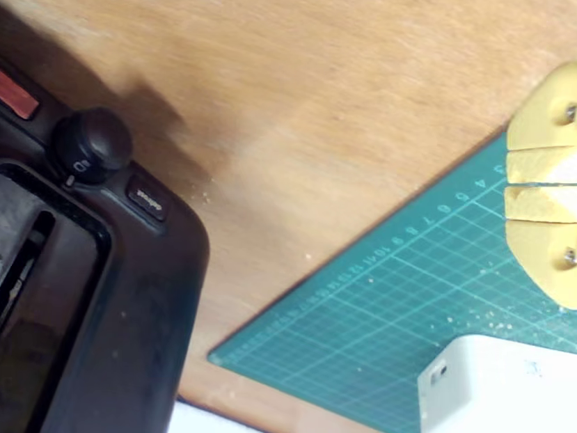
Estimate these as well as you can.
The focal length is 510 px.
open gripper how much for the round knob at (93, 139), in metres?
0.039 metres.

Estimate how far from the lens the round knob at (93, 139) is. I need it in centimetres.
26.8 centimetres.

